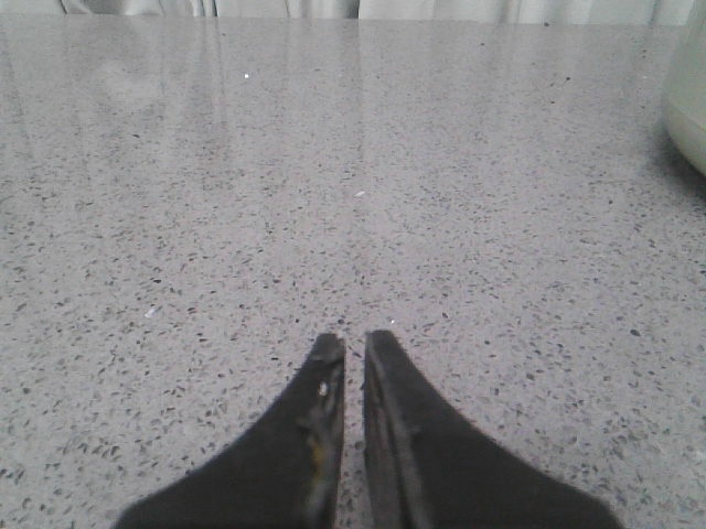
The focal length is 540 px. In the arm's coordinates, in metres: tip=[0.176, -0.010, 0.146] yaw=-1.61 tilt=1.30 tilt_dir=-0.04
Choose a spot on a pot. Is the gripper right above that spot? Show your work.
Pot: at (686, 88)
Where the gripper would land: (343, 499)
Error right in the picture ≈ 0.160 m
Error up in the picture ≈ 0.182 m
Picture right, in the arm's axes = (cos(yaw), sin(yaw)) = (cos(-1.61), sin(-1.61)) = (-0.039, -0.999)
Picture up, in the arm's axes = (-sin(yaw), cos(yaw)) = (0.999, -0.039)
Move = error right × picture right + error up × picture up = 0.160 × (-0.039, -0.999) + 0.182 × (0.999, -0.039) = (0.176, -0.167) m
Target = tip + move = (0.176, -0.010) + (0.176, -0.167) = (0.352, -0.177) m
Length of the move = √(0.176² + (-0.167)²) = 0.243 m
Lined up (within 0.02 m)? 0.243 ≥ 0.02, so no
